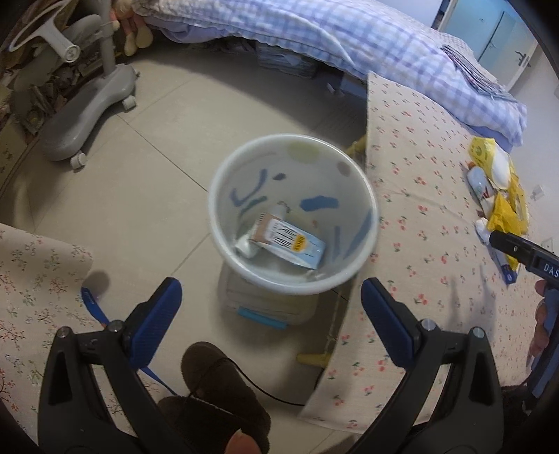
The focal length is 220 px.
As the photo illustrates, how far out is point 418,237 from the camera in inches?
8.18

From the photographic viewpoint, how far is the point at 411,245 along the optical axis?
20.4cm

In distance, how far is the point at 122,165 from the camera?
569 millimetres

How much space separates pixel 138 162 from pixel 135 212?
0.594ft

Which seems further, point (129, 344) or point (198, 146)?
point (198, 146)

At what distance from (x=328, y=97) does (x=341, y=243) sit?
0.719 meters

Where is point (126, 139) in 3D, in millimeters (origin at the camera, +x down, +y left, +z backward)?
(-291, 520, -610)

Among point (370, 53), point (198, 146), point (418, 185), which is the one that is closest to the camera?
point (418, 185)

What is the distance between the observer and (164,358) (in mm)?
390

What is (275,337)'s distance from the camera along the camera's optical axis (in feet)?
1.437

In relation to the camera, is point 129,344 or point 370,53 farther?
point 370,53

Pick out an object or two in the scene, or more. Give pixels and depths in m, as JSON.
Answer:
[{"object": "blue milk carton", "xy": [290, 242], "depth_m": 0.329}, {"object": "small white bottle", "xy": [246, 244], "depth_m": 0.347}, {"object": "brown slipper", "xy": [223, 387], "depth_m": 0.301}, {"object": "checked blue quilt", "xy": [314, 39], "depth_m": 0.426}, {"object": "cherry-print cloth", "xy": [429, 222], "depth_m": 0.214}, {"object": "white bin", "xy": [293, 213], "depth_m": 0.397}]

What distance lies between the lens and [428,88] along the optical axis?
1.084ft

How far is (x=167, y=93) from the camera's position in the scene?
2.326ft

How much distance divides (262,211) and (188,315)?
29.7cm

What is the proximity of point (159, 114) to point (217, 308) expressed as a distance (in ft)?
2.287

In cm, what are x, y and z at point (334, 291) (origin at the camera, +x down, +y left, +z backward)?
(17.5, -15.4, -49.0)

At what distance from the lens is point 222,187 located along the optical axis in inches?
9.04
